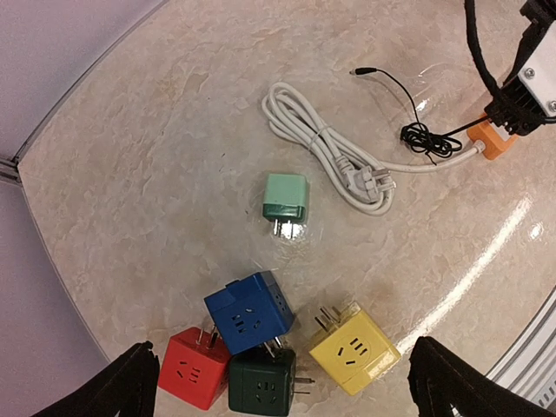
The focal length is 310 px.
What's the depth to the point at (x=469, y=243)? 28.7 centimeters
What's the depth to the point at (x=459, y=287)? 28.2 centimeters
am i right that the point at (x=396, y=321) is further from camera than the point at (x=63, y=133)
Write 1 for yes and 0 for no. 0
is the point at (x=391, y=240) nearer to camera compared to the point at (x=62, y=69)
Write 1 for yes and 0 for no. 1
